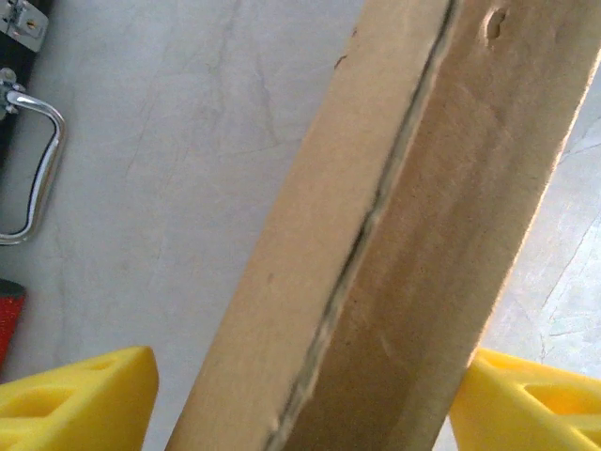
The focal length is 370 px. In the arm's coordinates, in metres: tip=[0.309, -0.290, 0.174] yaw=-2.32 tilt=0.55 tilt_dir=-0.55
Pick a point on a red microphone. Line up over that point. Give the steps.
Red microphone: pixel (15, 301)
Going straight down, the gripper lands at: (323, 298)
Gap right in the image ≈ -0.209 m
Gap up in the image ≈ -0.002 m
Image right, in the arm's axes = (cos(yaw), sin(yaw)) = (cos(-2.32), sin(-2.32)) = (-0.681, -0.732)
Image up, in the arm's axes = (-sin(yaw), cos(yaw)) = (0.732, -0.681)
Move = gap right * image right + gap up * image up = -0.209 * (-0.681, -0.732) + (-0.002) * (0.732, -0.681) = (0.141, 0.154) m
Goal = tip + move = (0.309, -0.290) + (0.141, 0.154) = (0.450, -0.136) m
Distance to move = sqrt(0.141^2 + 0.154^2) = 0.209 m
Already lined up (within 0.02 m)? 0.209 >= 0.02, so no
